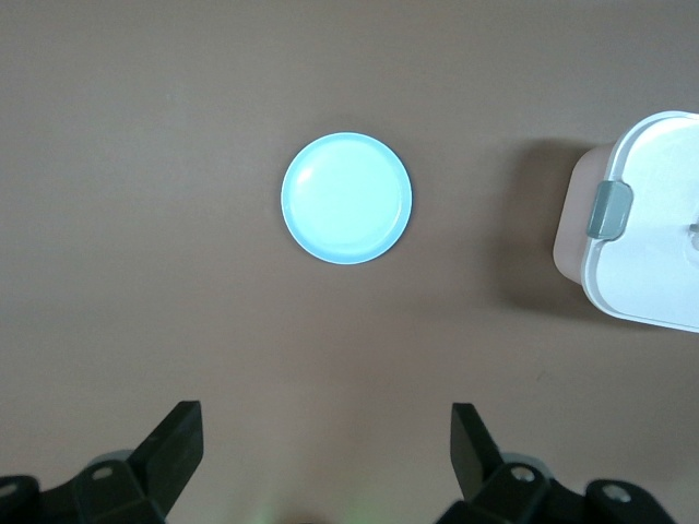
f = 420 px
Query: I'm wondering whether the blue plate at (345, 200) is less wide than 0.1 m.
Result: No
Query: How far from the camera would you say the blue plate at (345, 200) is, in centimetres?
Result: 61.7 cm
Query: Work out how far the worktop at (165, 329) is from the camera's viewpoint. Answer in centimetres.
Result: 65.5 cm
